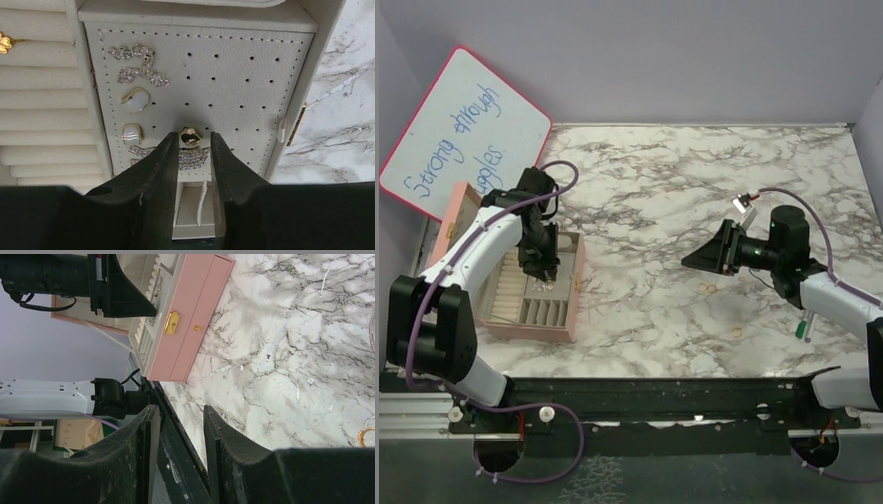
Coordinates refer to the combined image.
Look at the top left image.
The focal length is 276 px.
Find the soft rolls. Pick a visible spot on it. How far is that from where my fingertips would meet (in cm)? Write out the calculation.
Where the fingertips would meet: at (194, 138), depth ≈ 14.9 cm
Soft rolls: at (11, 80), depth ≈ 12.8 cm
Forward = object depth - fingertip depth = 12.8 - 14.9 = -2.1 cm
Right of the fingertips ≈ -8.5 cm
Down from the fingertips ≈ -2.9 cm
Total distance = √(forward² + right² + down²) = √((-2.1)² + (-8.5)² + (-2.9)²) = 9.2 cm
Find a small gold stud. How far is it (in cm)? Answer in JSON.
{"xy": [190, 136], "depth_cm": 15.0}
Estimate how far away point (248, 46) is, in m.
0.12
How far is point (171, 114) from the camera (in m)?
0.14
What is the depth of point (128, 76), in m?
0.12
